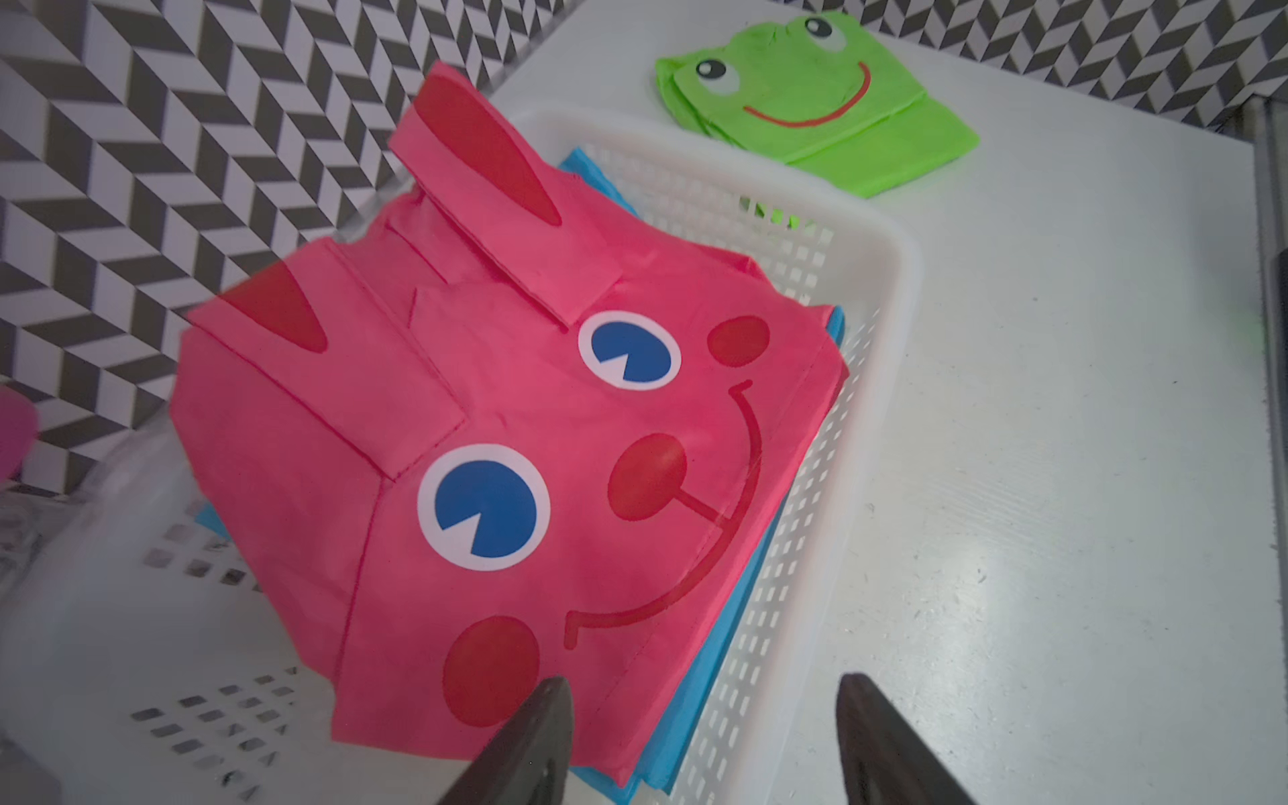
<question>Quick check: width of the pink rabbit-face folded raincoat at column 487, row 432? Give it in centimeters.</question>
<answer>About 22.5 centimeters.</answer>
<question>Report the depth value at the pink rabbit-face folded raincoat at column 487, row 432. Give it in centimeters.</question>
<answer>Close to 19.1 centimeters.</answer>
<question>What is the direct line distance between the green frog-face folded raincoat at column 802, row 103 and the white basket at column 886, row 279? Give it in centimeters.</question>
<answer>My estimate is 25.5 centimeters.</answer>
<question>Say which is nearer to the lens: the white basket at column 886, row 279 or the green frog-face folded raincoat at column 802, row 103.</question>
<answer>The nearer one is the white basket.</answer>
